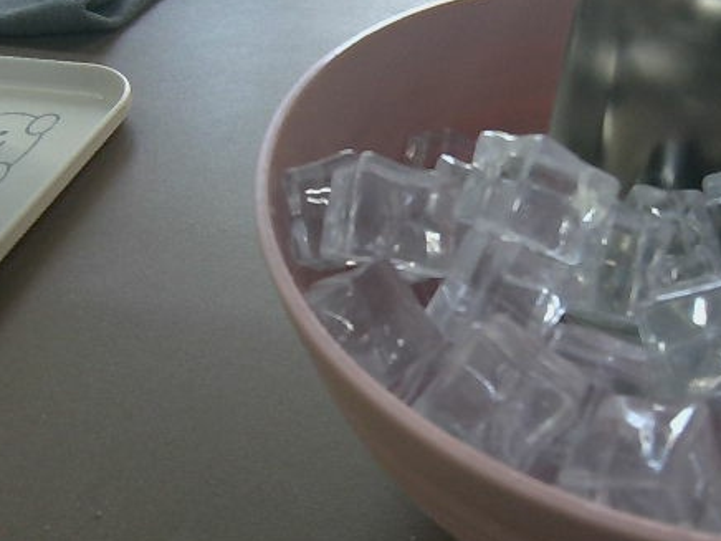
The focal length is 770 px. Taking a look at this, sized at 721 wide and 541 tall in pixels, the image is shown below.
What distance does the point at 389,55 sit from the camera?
22.9cm

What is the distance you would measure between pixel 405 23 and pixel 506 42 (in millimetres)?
39

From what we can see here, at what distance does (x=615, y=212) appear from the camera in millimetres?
174

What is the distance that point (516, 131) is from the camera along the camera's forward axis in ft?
0.85

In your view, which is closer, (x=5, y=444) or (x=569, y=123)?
(x=569, y=123)

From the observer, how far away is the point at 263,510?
22.3 cm

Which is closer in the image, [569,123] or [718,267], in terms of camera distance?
[718,267]

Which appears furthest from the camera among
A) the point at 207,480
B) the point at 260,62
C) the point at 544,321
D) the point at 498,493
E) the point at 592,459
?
the point at 260,62

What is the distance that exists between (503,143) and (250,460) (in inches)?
4.79

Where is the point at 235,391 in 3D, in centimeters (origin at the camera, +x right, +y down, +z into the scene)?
(-4.0, 3.9, 25.5)

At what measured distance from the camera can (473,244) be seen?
173mm

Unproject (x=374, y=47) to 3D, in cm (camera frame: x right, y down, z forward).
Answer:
(0.4, -6.5, 22.4)

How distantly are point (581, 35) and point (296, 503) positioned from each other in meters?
0.15

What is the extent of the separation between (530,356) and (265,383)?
0.12m

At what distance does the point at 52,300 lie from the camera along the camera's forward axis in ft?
0.96

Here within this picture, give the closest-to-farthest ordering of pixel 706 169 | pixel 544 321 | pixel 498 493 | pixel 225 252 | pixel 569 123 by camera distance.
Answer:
1. pixel 498 493
2. pixel 544 321
3. pixel 706 169
4. pixel 569 123
5. pixel 225 252

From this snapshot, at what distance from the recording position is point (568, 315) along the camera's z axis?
0.16 meters

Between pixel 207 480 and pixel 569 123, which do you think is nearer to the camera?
pixel 569 123

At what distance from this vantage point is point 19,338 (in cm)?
27.8

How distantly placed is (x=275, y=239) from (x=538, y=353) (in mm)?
57

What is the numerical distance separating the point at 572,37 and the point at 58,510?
198 mm

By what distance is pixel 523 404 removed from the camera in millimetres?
145

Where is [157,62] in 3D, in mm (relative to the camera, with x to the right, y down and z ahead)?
(-108, -112, 422)
